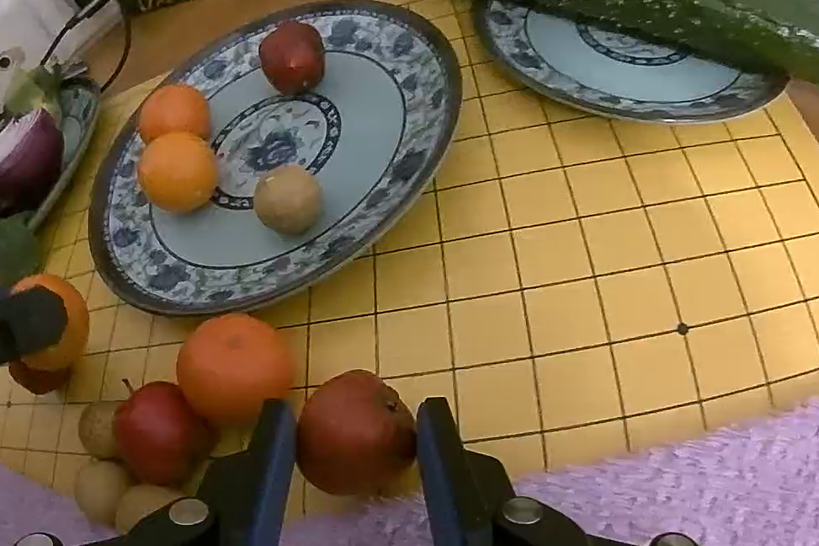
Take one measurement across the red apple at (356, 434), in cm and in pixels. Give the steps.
Real size ≈ 3.2 cm
Edge pixels: (356, 370), (356, 496)
Size in the image = 496 - 370 = 126 px
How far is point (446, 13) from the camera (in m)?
0.234
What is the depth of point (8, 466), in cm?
18.9
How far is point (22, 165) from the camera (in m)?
0.228
